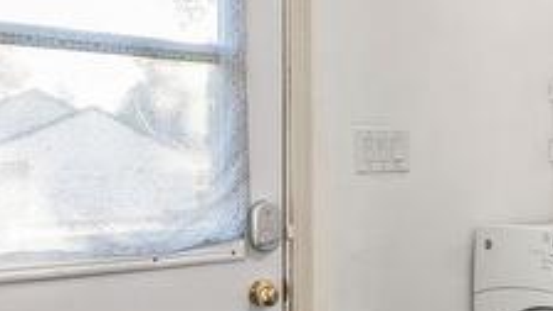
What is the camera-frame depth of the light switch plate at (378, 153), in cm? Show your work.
Opposite edges: (354, 150), (409, 150)
Actual size parallel to the image plane ≈ 15.0 cm
Size in pixels = 409 − 354 = 55 px
Focal length ≈ 630 px
Distance = focal length × actual size ÷ size in pixels = 630 × 15.0 ÷ 55 = 171.8 cm
